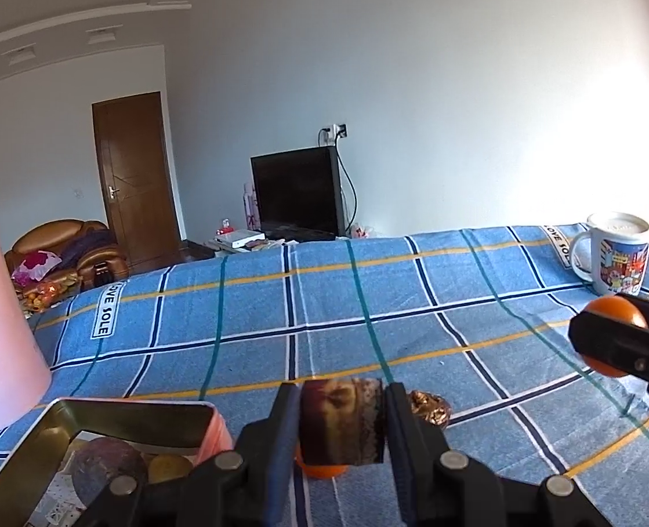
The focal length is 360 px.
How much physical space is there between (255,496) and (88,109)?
15.123 feet

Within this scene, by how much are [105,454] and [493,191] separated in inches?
53.39

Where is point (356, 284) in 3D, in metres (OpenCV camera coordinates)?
(0.037, 0.024, 0.398)

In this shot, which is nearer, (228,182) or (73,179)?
(228,182)

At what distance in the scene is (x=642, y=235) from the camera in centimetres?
29.5

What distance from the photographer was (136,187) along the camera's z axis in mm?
3845

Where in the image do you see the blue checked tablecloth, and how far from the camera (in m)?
(294, 313), 0.371 m

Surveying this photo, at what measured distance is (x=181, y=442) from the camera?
0.676ft

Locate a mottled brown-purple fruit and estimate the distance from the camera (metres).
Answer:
[346,412], 0.109 metres

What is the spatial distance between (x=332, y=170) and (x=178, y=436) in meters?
1.509

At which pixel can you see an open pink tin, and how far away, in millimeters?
(62, 412), 199 millimeters

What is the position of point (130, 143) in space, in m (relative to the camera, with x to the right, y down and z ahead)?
(-2.349, -1.516, 3.693)

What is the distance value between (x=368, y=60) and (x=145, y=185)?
11.230 ft

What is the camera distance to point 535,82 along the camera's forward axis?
0.941 metres

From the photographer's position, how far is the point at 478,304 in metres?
0.369

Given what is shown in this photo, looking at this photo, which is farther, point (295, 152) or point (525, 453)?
point (295, 152)

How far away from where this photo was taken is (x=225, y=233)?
245.5 centimetres

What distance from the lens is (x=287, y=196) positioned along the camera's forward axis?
1.937 meters

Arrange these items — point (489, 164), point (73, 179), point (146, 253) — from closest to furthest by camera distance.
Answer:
point (489, 164)
point (73, 179)
point (146, 253)

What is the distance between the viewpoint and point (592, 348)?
108mm

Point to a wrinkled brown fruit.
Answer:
[430,407]
